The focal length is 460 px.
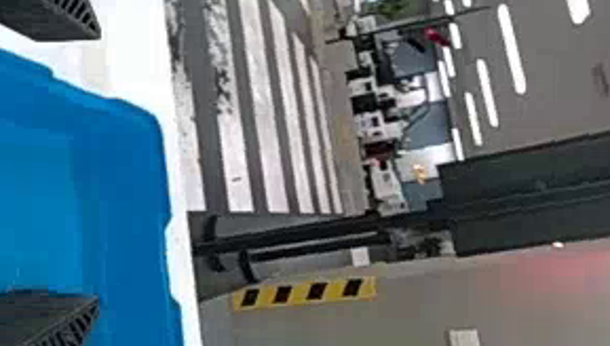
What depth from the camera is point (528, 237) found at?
163.0cm

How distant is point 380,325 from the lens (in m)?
2.325

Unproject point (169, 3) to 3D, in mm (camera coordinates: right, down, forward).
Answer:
(-741, -931, 2431)

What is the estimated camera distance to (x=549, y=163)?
159.4 centimetres

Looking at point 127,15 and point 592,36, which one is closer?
point 127,15

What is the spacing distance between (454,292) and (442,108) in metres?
6.611

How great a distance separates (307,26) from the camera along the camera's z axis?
21.393 ft

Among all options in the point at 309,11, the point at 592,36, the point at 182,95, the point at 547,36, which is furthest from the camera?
the point at 309,11

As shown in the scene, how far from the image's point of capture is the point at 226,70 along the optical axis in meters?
3.082

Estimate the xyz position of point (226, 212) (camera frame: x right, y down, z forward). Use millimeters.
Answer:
(-468, 230, 2700)

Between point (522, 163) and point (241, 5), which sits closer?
point (522, 163)

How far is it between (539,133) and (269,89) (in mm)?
3905

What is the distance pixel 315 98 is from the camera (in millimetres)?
6127

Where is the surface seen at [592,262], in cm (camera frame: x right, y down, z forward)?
(127.0, 39.8, 214.8)

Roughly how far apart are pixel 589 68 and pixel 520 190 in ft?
11.114

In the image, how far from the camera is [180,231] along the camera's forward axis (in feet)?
2.154

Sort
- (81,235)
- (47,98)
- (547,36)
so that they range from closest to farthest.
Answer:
(47,98) < (81,235) < (547,36)

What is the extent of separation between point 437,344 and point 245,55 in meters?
2.421

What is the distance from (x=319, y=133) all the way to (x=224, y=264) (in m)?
3.713

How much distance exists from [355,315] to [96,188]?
2067 millimetres

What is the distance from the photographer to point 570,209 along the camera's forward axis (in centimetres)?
155.7

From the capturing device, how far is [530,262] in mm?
2206

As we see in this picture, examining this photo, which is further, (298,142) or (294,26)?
(294,26)
